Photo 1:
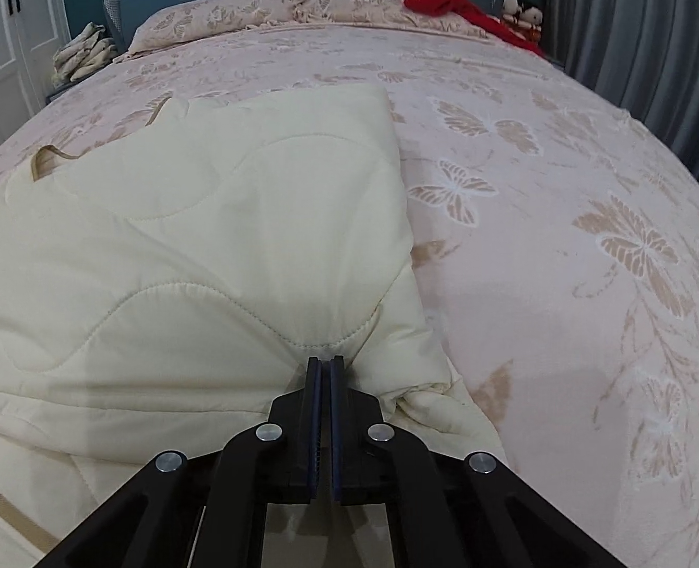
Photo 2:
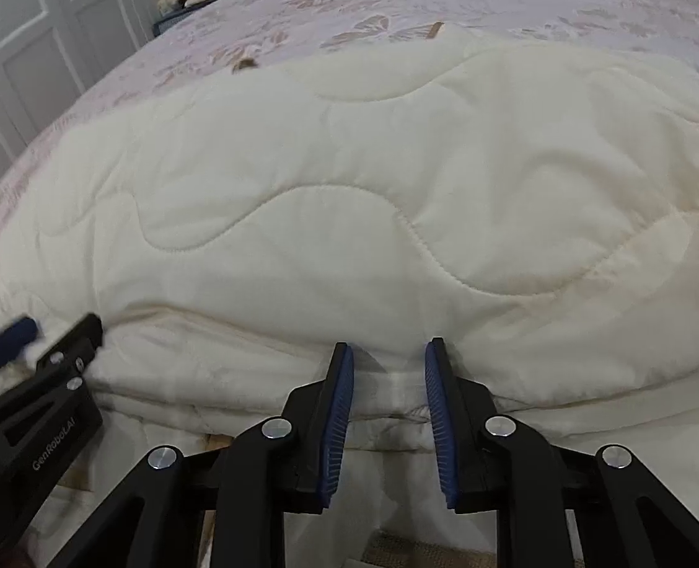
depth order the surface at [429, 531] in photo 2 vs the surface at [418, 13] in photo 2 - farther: The surface at [418, 13] in photo 2
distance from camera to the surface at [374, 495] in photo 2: 0.11 m
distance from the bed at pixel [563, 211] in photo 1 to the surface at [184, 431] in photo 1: 0.27 m
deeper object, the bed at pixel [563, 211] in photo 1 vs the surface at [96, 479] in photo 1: The bed at pixel [563, 211] in photo 1
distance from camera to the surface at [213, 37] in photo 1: 0.79 m
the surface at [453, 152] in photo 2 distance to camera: 0.12 m
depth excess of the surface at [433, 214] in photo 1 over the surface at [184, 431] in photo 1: 0.09 m
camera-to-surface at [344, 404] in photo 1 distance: 0.09 m
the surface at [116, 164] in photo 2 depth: 0.18 m
